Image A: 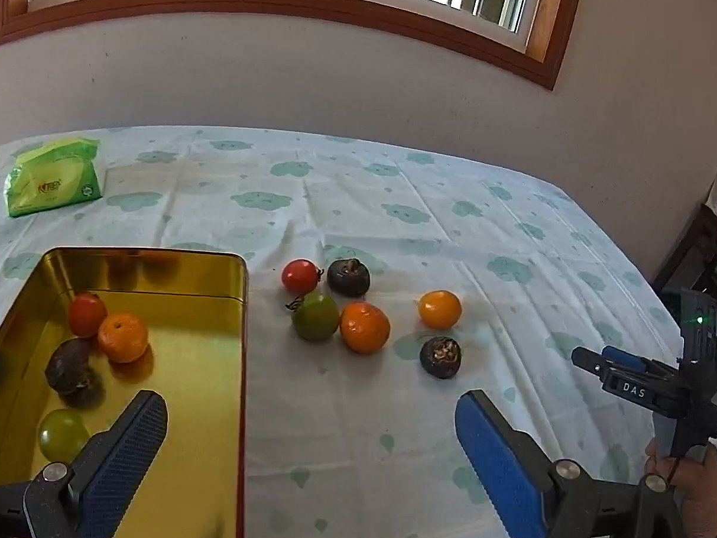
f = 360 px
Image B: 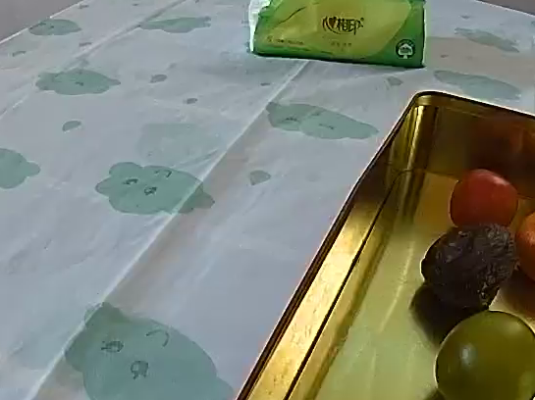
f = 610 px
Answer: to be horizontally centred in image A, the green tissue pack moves right.
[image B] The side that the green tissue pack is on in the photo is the right.
